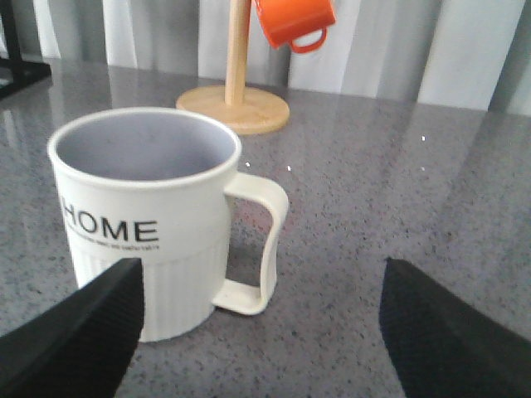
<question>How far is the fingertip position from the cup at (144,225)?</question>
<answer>Estimated at 0.070 m.</answer>
